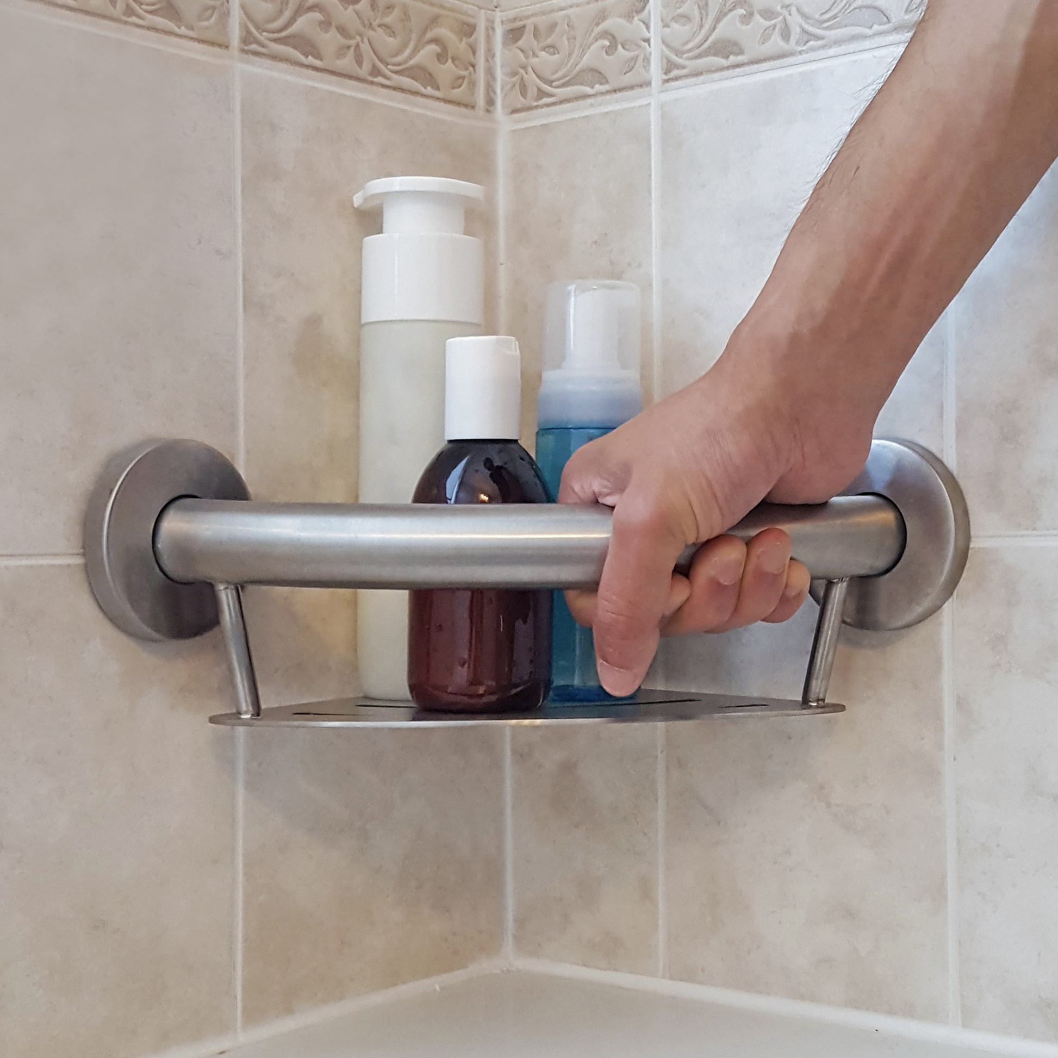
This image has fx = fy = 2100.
- please estimate depth for the shelf support rod located at (238,649)
Measure in metres.
= 0.819
- How long is the blue liquid bottle located at (581,419) at its longest point? Measure in metres.
= 0.176
- Confirm or deny: the brown plastic bottle located at (479,620) is wider than 0.09 m.
= No
- Not the length, the width: how wide is the shelf support rod located at (238,649)? Measure in metres.
= 0.009
- Measured side to side, is the blue liquid bottle located at (581,419) larger than 0.02 m?
= Yes
